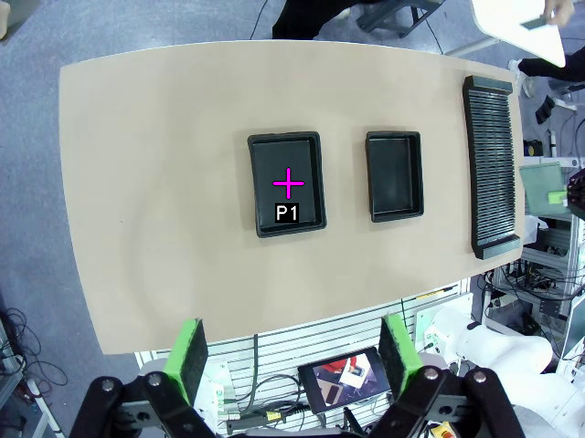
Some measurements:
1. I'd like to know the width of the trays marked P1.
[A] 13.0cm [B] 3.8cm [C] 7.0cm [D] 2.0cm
A
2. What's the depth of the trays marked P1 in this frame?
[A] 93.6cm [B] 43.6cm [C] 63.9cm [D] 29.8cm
C
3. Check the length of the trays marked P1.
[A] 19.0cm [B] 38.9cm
A
